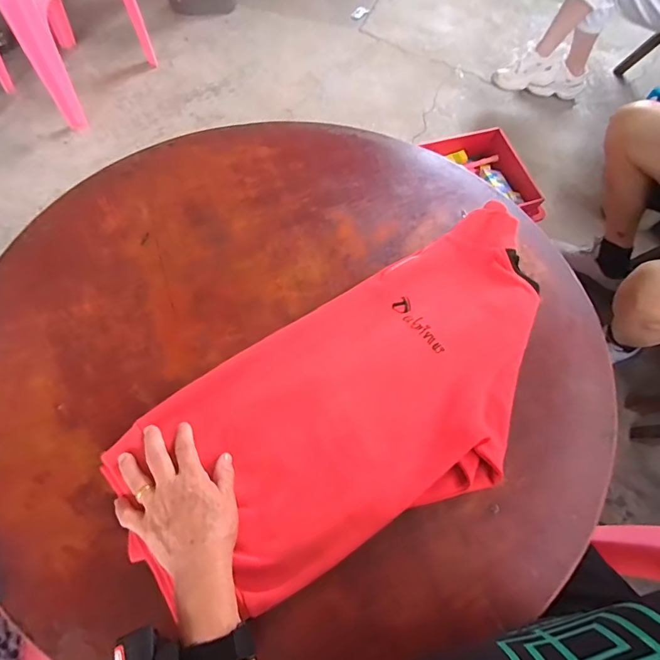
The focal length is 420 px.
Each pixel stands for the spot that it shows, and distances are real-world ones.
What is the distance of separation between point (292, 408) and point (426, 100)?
1531 millimetres

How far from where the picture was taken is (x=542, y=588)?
413mm

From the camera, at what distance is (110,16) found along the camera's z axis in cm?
163.0

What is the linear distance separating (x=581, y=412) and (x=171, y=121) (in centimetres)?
153.5

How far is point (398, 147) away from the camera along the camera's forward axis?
29.28 inches

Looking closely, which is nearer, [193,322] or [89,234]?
[193,322]

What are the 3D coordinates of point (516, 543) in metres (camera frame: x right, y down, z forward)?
(0.191, 0.219, 0.435)

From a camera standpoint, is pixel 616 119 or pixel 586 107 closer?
pixel 616 119

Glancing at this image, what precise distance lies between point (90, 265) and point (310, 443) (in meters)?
0.386

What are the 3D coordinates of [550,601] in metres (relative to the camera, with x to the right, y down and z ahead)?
(0.213, 0.262, 0.410)

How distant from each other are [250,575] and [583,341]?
490 millimetres

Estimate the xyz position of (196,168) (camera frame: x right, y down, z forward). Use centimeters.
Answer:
(-21.2, -25.6, 67.3)

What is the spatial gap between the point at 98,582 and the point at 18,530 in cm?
9.7

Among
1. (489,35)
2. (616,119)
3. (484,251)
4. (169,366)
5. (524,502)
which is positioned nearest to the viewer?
(524,502)

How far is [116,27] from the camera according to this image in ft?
5.444

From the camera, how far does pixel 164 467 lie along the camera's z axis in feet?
1.359

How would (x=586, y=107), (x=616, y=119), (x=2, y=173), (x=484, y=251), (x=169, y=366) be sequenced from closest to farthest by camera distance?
(x=169, y=366), (x=484, y=251), (x=616, y=119), (x=2, y=173), (x=586, y=107)

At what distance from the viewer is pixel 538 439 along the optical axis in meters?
0.498

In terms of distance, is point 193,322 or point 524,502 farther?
point 193,322

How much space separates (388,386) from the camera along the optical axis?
1.647 feet

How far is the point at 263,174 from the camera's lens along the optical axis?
68.6cm

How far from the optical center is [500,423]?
1.576 feet

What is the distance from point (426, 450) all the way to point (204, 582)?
0.251 metres
